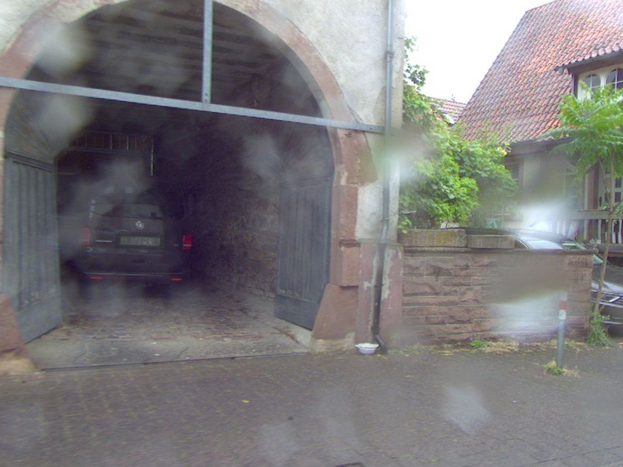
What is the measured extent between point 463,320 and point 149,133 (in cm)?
1097

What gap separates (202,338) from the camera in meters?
6.72

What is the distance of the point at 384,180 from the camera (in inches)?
266

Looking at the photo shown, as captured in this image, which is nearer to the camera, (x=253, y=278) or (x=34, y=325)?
(x=34, y=325)

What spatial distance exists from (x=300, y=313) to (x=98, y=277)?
3.13 metres

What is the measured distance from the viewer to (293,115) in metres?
6.34

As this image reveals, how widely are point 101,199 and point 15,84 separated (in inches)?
125

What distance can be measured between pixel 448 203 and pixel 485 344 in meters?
3.04

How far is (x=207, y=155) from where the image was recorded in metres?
11.2

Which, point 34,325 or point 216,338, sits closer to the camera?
point 34,325

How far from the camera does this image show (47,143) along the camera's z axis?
6.45 m

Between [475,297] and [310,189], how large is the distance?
2579 millimetres

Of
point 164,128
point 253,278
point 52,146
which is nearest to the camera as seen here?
point 52,146

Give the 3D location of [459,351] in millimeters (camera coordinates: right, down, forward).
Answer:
(1888, 1444, 7096)

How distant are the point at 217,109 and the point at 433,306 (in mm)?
3642

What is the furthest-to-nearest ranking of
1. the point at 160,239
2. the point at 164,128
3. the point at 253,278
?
1. the point at 164,128
2. the point at 253,278
3. the point at 160,239

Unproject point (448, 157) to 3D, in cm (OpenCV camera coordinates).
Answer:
(280, -148, 1149)

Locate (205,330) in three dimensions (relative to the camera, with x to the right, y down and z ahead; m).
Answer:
(-1.36, 1.20, 7.00)

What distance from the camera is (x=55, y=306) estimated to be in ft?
21.3

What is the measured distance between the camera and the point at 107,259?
8172 millimetres

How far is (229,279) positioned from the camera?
10101mm

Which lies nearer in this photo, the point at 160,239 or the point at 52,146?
the point at 52,146

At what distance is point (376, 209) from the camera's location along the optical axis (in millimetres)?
6871
